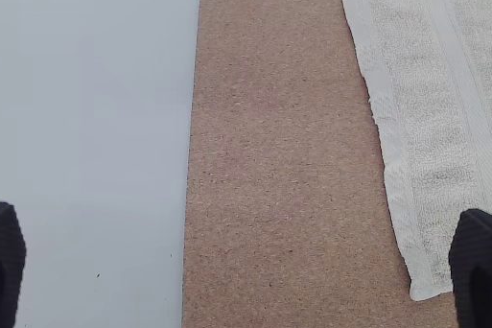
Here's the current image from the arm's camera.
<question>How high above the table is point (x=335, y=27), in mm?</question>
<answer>0</answer>
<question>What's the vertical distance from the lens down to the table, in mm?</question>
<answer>289</answer>
